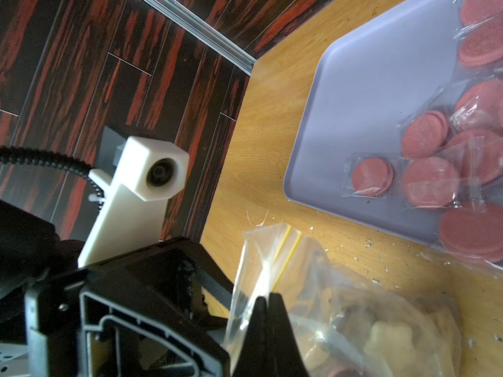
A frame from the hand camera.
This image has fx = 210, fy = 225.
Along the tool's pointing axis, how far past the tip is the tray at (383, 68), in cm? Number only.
25.5

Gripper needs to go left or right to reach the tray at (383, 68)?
right

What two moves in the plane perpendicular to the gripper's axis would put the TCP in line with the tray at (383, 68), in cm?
right by 15.8 / up by 9.4

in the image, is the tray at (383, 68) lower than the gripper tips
no

